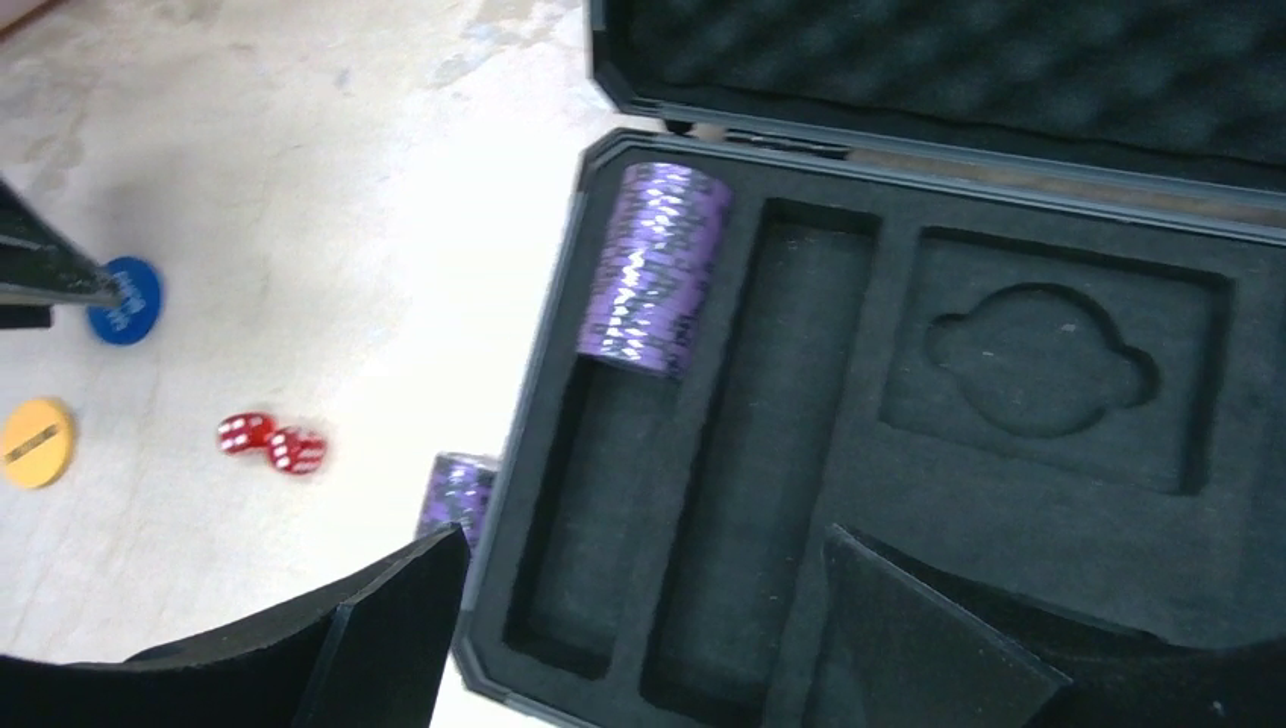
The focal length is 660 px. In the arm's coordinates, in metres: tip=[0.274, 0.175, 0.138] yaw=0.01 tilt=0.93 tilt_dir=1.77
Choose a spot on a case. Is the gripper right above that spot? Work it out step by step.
Case: at (925, 524)
Going straight down, the gripper lands at: (711, 513)
Gap right in the image ≈ 0.070 m
Gap up in the image ≈ -0.002 m
Image right, in the arm's axes = (cos(yaw), sin(yaw)) = (cos(0.01), sin(0.01)) = (1.000, 0.010)
Image up, in the arm's axes = (-sin(yaw), cos(yaw)) = (-0.010, 1.000)
Move = gap right × image right + gap up × image up = 0.070 × (1.000, 0.010) + (-0.002) × (-0.010, 1.000) = (0.070, -0.001) m
Goal = tip + move = (0.274, 0.175) + (0.070, -0.001) = (0.344, 0.174) m
Length of the move = √(0.070² + (-0.001)²) = 0.070 m
Lined up (within 0.02 m)? 0.070 ≥ 0.02, so no
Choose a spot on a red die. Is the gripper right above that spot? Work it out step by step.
Red die: at (296, 446)
Going straight down, the gripper lands at: (711, 513)
Gap right in the image ≈ -0.193 m
Gap up in the image ≈ 0.029 m
Image right, in the arm's axes = (cos(yaw), sin(yaw)) = (cos(0.01), sin(0.01)) = (1.000, 0.010)
Image up, in the arm's axes = (-sin(yaw), cos(yaw)) = (-0.010, 1.000)
Move = gap right × image right + gap up × image up = -0.193 × (1.000, 0.010) + 0.029 × (-0.010, 1.000) = (-0.193, 0.027) m
Goal = tip + move = (0.274, 0.175) + (-0.193, 0.027) = (0.081, 0.202) m
Length of the move = √((-0.193)² + 0.027²) = 0.195 m
Lined up (within 0.02 m)? 0.195 ≥ 0.02, so no
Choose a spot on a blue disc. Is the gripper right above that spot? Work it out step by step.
Blue disc: at (122, 325)
Going straight down, the gripper lands at: (711, 513)
Gap right in the image ≈ -0.316 m
Gap up in the image ≈ 0.096 m
Image right, in the arm's axes = (cos(yaw), sin(yaw)) = (cos(0.01), sin(0.01)) = (1.000, 0.010)
Image up, in the arm's axes = (-sin(yaw), cos(yaw)) = (-0.010, 1.000)
Move = gap right × image right + gap up × image up = -0.316 × (1.000, 0.010) + 0.096 × (-0.010, 1.000) = (-0.317, 0.093) m
Goal = tip + move = (0.274, 0.175) + (-0.317, 0.093) = (-0.043, 0.268) m
Length of the move = √((-0.317)² + 0.093²) = 0.330 m
Lined up (within 0.02 m)? 0.330 ≥ 0.02, so no
